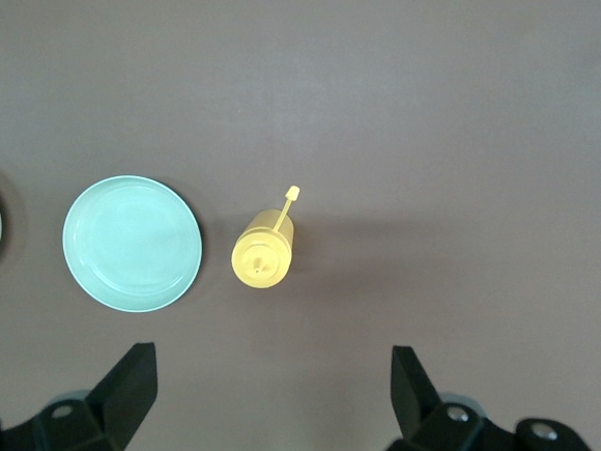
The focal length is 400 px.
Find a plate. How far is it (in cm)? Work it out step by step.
Position in the image: (132, 244)
Edge pixels: (63, 243), (201, 243)
Apparent span = 201 − 63 = 138 px
Physical span ≈ 19.6 cm
Depth = focal length × physical span / apparent span = 400 × 19.6 / 138 = 56.8 cm
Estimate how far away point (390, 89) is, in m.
0.554
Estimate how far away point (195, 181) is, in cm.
57.6
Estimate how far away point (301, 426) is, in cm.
63.0
